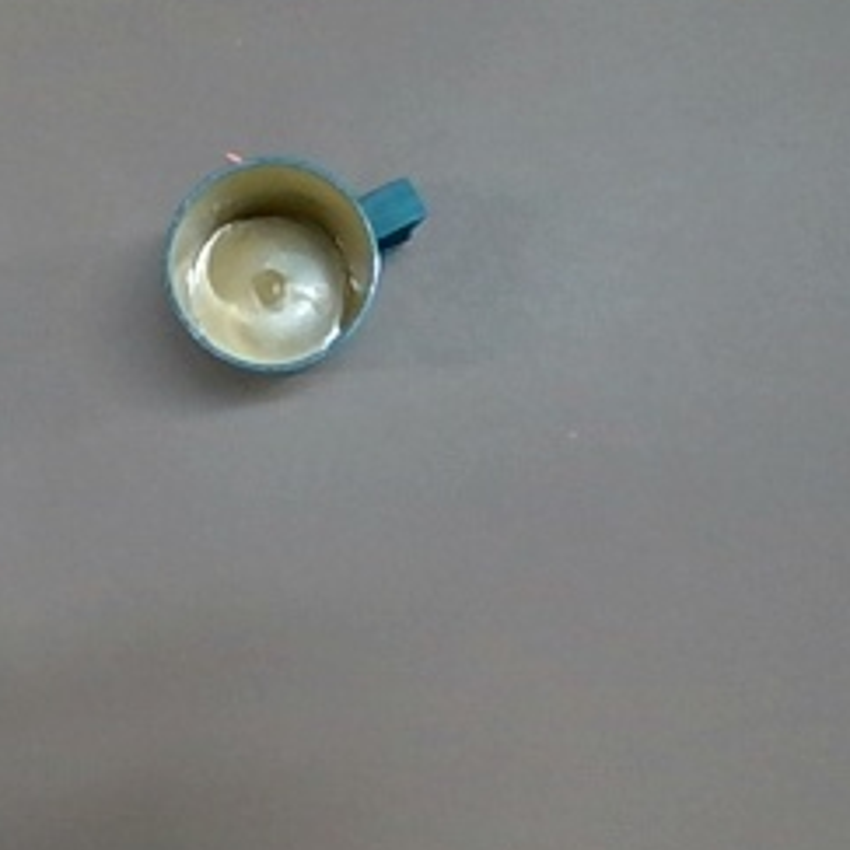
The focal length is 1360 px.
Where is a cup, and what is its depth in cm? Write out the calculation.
Pixel: (274, 246)
Endpoints: (218, 354), (325, 173)
Apparent size = √((325 - 218)² + (354 - 173)²) = 210 px
Actual size ≈ 9.2 cm
Distance = focal length × actual size / apparent size = 1360 × 9.2 / 210 = 59.6 cm
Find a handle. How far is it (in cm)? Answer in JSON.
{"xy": [390, 208], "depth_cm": 57.8}
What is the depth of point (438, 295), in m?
0.611
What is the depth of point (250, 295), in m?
0.606
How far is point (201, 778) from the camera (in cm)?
62.5
